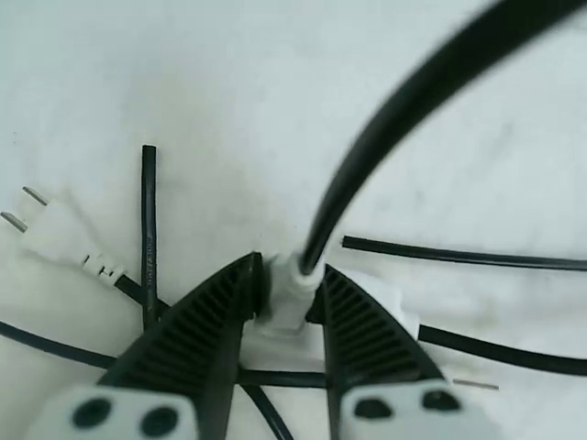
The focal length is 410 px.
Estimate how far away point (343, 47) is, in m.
0.171
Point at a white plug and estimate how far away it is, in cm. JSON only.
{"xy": [58, 237], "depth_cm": 15.9}
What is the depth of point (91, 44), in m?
0.179
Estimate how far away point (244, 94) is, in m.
0.169
